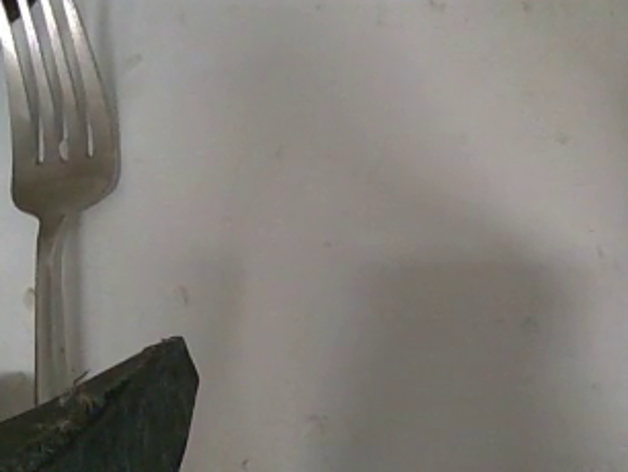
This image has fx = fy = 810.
pixel (257, 386) distance to camera	18.2 centimetres.
pixel (553, 341) distance to camera	17.2 centimetres.
pixel (177, 276) distance to camera	19.2 centimetres.
pixel (528, 200) distance to camera	18.1 centimetres.
pixel (62, 372) distance to camera	18.9 centimetres.
pixel (622, 130) distance to camera	18.1 centimetres.
depth at pixel (183, 200)	19.7 centimetres.
distance between pixel (62, 372) and pixel (257, 386)	4.6 centimetres.
